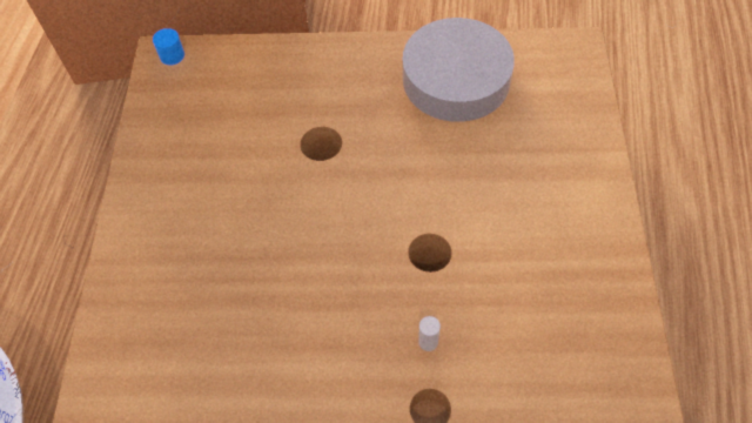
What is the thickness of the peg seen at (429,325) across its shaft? roughly 0.6 centimeters
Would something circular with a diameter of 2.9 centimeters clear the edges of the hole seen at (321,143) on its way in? no
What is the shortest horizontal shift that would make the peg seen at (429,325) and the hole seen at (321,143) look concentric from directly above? roughly 7.9 centimeters
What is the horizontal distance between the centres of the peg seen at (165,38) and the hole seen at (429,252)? roughly 12.4 centimeters
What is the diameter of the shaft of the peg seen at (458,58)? roughly 3.8 centimeters
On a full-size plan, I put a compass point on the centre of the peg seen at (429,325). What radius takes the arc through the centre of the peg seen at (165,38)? roughly 14.4 centimeters
